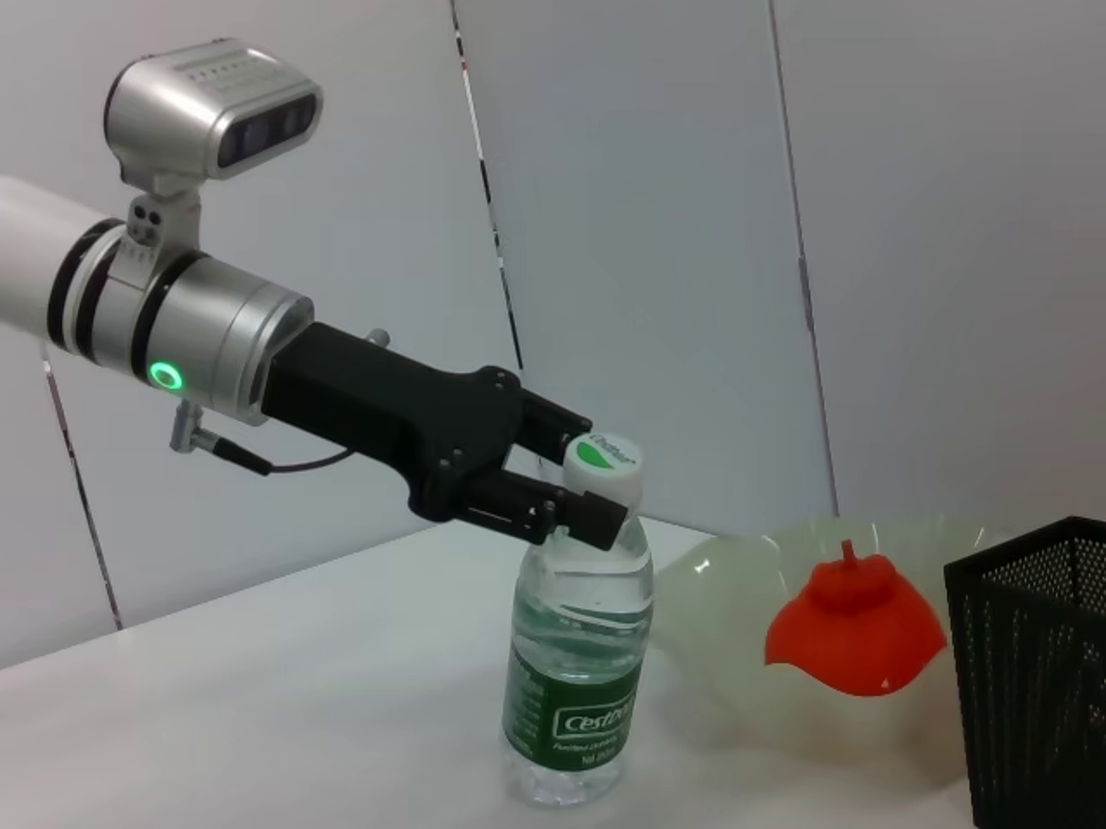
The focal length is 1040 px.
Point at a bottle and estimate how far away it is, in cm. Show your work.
Position in the image: (581, 596)
Edges: (514, 612), (648, 628)
Size in pixels = √((648 - 514)² + (628 - 612)²) = 135 px
Real size ≈ 6.0 cm
Distance from the camera = focal length × real size / size in pixels = 1040 × 6.0 / 135 = 46.2 cm
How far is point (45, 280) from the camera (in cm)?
40.0
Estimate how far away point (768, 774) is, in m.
0.491
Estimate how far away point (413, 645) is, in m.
0.725
